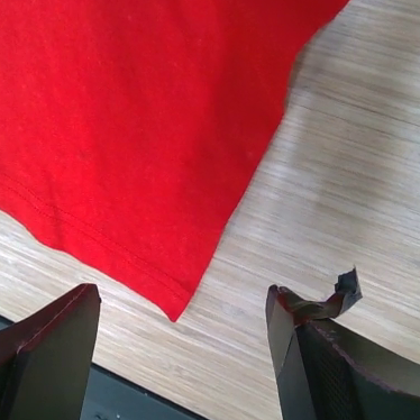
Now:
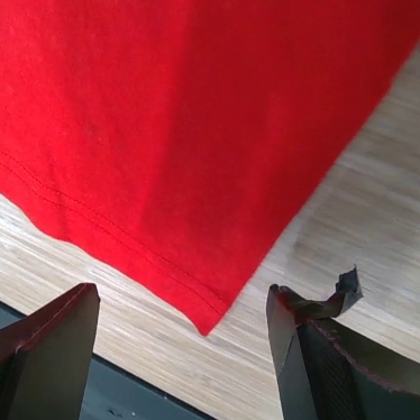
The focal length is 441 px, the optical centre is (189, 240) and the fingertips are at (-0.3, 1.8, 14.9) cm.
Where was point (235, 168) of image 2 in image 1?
[187, 179]
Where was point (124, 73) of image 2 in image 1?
[106, 112]
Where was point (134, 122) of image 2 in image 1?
[113, 148]
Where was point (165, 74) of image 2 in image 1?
[135, 111]
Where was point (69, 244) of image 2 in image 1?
[62, 253]
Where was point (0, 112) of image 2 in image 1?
[11, 147]
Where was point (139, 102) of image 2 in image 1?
[117, 133]
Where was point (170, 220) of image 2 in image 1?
[142, 224]
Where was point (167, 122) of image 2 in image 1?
[138, 147]
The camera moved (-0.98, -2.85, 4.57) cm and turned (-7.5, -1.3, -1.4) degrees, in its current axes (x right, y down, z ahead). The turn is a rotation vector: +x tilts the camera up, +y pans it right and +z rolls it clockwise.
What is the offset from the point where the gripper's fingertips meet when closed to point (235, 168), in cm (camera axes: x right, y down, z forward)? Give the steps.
Match in image 1: (187, 179)
Lens distortion: small
Corrected for the turn = (187, 179) rotated by (7.5, 1.3, 1.4) degrees = (199, 119)
Disparity in y = 119 - 168 = -49 px
Pixels from centre = 119 - 240 = -121 px
Depth = (focal length × move down - pixels from centre × move ahead) / disparity = (441 × (-2.85) - (-121) × 4.57) / (-49) = (-1256.85 - (-552.97)) / (-49) = -703.88 / (-49) = 14.4 cm
Right of the camera = (x - centre x) × depth / focal length = (235 - 189) × 14.4 / 441 = 1.5 cm
Down from the camera = (y - centre y) × depth / focal length = (168 - 240) × 14.4 / 441 = -2.4 cm
From the fingertips = (right, down, depth) - fingertips = (1.5, -2.4, 14.4) - (-0.3, 1.8, 14.9) = (1.8, -4.2, -0.5) cm
Between the fingers? no
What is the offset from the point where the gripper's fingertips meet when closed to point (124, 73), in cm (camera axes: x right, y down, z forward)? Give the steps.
Match in image 1: (106, 112)
Lens distortion: small
Corrected for the turn = (106, 112) rotated by (7.5, 1.3, 1.4) degrees = (117, 45)
Disparity in y = 45 - 73 = -28 px
Pixels from centre = 45 - 240 = -195 px
Depth = (focal length × move down - pixels from centre × move ahead) / disparity = (441 × (-2.85) - (-195) × 4.57) / (-28) = (-1256.85 - (-891.15)) / (-28) = -365.7 / (-28) = 13.1 cm
Right of the camera = (x - centre x) × depth / focal length = (124 - 189) × 13.1 / 441 = -1.9 cm
Down from the camera = (y - centre y) × depth / focal length = (73 - 240) × 13.1 / 441 = -5.0 cm
From the fingertips = (right, down, depth) - fingertips = (-1.9, -5.0, 13.1) - (-0.3, 1.8, 14.9) = (-1.6, -6.8, -1.8) cm
Between the fingers? no
